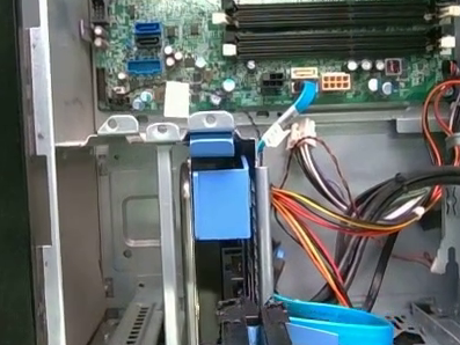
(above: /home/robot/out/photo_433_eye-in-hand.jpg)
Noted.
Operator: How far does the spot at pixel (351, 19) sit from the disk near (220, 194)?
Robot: Close to 7.8 inches.
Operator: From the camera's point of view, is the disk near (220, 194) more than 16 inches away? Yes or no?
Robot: No.
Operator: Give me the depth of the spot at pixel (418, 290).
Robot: Somewhere near 13.8 inches.
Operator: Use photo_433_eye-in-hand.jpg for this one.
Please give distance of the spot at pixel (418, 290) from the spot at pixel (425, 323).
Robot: 1.4 inches or so.
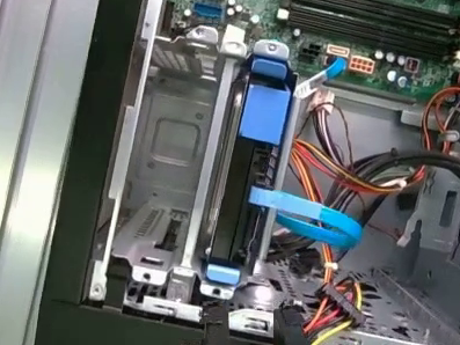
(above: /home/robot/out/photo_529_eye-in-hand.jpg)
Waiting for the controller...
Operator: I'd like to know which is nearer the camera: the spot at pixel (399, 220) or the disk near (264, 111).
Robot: The disk near (264, 111) is nearer.
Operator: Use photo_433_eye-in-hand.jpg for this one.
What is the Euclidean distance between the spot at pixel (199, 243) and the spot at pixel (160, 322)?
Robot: Roughly 5.3 inches in a straight line.
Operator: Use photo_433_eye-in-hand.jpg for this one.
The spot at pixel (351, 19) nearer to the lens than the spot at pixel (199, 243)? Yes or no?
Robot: No.
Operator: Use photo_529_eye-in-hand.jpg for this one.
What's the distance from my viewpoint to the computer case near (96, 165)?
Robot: Roughly 8.5 inches.
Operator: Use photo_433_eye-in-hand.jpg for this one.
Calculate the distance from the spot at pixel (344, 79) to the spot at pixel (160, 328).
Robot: The distance is about 8.1 inches.
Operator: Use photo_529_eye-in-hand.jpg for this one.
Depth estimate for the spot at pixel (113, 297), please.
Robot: It's about 9.0 inches away.
